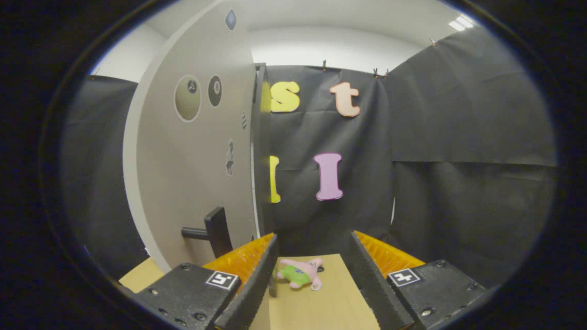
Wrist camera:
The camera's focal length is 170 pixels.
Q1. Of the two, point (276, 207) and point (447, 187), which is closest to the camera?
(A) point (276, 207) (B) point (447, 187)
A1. (B)

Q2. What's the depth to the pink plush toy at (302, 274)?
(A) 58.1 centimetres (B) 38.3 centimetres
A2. (A)

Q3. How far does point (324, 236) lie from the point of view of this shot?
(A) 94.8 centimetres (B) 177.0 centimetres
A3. (A)

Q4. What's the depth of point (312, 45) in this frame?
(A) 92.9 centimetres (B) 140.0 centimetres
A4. (A)

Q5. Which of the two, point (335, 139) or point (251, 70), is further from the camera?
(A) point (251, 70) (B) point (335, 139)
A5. (B)

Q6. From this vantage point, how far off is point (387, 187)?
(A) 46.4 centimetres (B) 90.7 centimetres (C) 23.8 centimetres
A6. (B)

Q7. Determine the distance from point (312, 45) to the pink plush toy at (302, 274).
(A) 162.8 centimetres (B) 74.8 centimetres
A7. (A)

